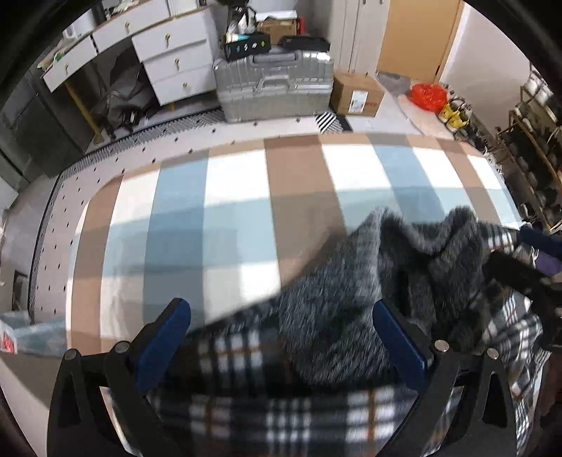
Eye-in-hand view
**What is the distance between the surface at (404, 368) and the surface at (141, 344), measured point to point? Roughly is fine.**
4 in

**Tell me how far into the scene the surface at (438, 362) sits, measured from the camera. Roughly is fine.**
2 in

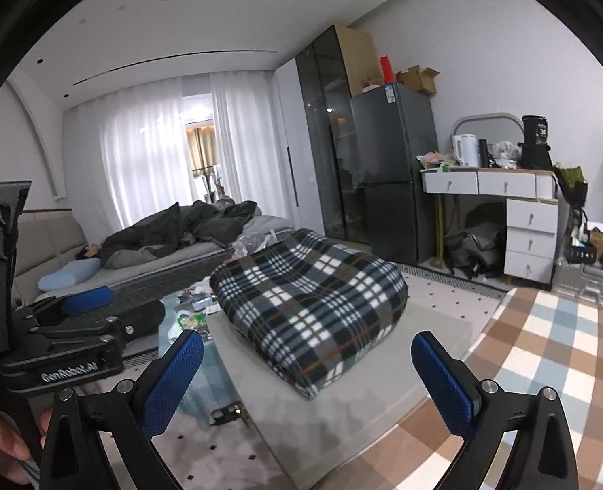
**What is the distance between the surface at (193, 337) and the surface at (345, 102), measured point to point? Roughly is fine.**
87 in

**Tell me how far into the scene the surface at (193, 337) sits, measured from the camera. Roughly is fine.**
4 in

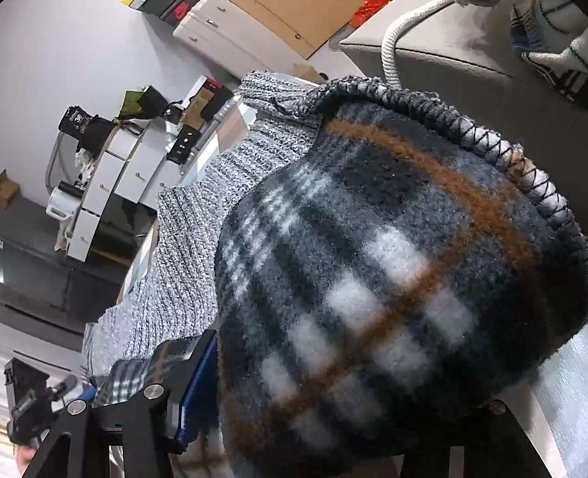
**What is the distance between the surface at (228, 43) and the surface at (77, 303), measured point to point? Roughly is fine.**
78 in

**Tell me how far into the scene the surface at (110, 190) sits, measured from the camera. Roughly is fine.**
50 in

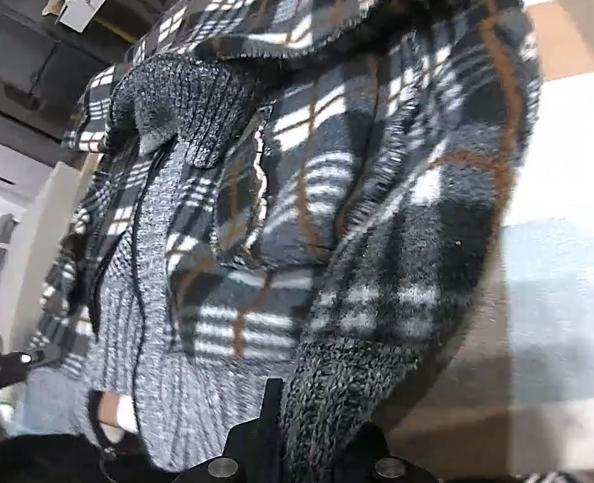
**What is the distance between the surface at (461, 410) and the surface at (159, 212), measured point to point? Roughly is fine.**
10 in

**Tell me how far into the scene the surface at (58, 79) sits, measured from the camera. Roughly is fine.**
65 in

